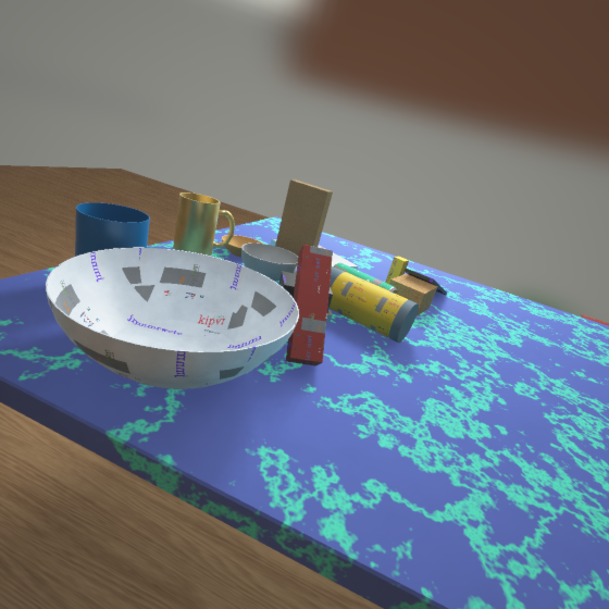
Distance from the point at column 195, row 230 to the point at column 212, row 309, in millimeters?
253 mm
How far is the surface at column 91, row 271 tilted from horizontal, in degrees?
69 degrees
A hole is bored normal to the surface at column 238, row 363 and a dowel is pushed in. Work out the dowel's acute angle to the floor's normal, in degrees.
70 degrees
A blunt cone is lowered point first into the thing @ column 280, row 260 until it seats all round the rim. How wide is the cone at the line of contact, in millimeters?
108 mm
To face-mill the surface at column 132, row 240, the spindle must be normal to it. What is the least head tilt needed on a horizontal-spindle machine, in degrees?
0 degrees
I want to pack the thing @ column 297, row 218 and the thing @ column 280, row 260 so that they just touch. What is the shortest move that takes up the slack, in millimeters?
26 mm
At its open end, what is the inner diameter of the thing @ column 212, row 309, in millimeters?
247 mm
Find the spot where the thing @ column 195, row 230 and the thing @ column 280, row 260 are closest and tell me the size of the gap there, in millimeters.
43 mm
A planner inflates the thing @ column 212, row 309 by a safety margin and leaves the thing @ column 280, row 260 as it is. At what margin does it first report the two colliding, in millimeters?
157 mm
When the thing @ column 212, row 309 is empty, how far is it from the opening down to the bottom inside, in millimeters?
77 mm
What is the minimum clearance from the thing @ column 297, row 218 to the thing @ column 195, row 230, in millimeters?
91 mm
